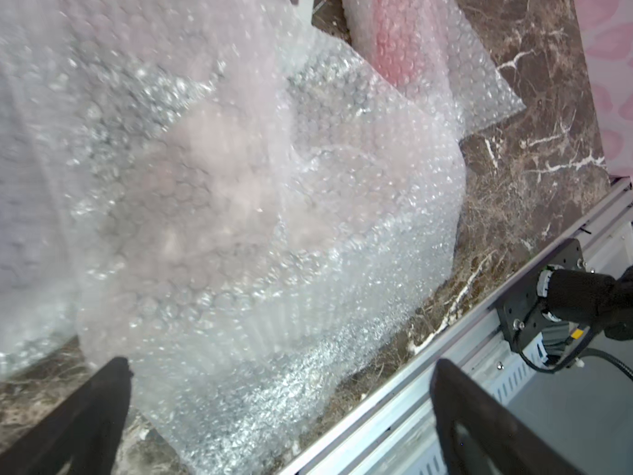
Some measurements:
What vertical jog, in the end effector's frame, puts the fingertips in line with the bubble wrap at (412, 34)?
up by 8.8 cm
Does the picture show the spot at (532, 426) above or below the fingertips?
below
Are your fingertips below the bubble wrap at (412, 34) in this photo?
yes
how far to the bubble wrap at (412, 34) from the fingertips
roughly 26.9 cm
